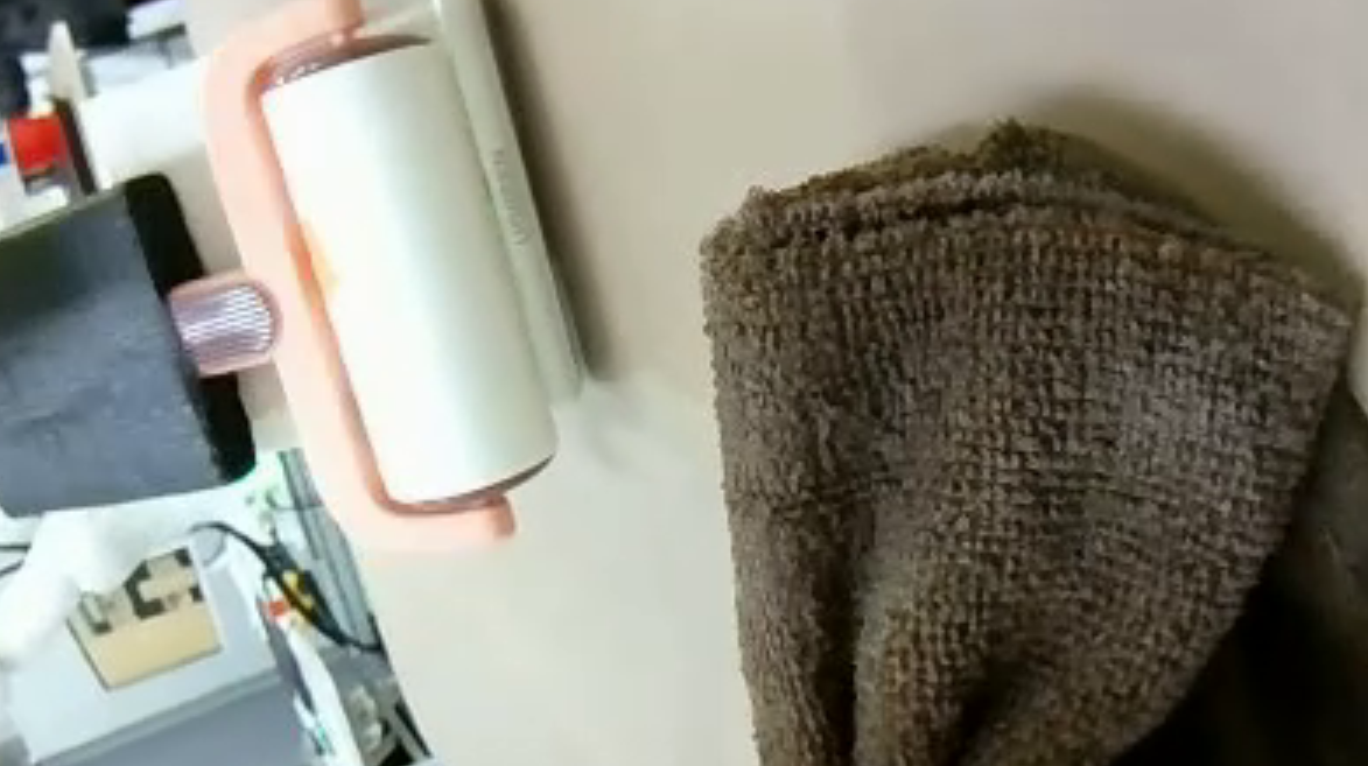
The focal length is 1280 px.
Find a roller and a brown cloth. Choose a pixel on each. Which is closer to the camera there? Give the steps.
Roller: pixel (397, 292), depth: about 27.4 cm
Brown cloth: pixel (1072, 519), depth: about 12.4 cm
Depths: 12.4 < 27.4
Closer to the camera: brown cloth
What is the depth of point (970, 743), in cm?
13.3
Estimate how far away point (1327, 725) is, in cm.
12.4
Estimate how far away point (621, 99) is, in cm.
24.6
